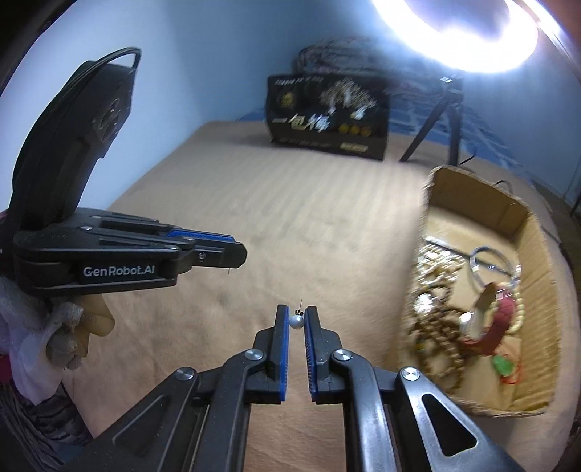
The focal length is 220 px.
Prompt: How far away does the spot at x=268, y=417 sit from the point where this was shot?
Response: about 15.2 cm

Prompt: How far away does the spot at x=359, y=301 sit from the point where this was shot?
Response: about 20.7 cm

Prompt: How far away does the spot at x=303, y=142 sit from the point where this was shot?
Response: about 39.5 cm

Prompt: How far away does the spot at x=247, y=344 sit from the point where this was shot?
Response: about 19.7 cm

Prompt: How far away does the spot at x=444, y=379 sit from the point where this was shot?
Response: about 13.6 cm

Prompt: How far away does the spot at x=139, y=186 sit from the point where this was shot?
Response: about 44.1 cm

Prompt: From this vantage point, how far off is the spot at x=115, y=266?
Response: about 7.1 cm

